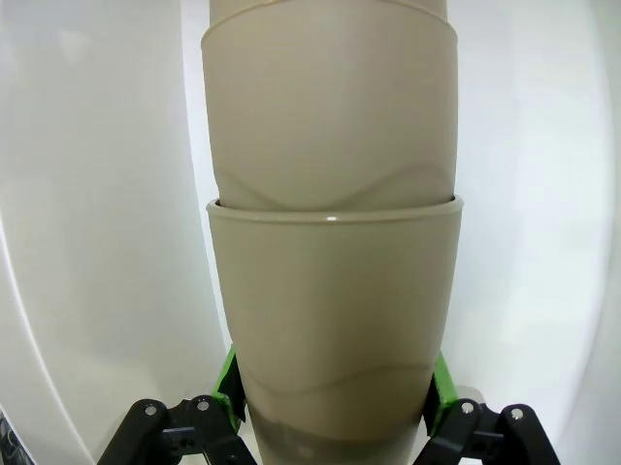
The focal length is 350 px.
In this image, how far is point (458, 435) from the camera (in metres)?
0.080

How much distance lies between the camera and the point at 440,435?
8.1 cm

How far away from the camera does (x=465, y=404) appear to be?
0.092 m

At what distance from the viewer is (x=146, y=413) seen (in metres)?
0.084

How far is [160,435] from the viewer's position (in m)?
0.081

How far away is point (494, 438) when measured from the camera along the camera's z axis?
0.263ft
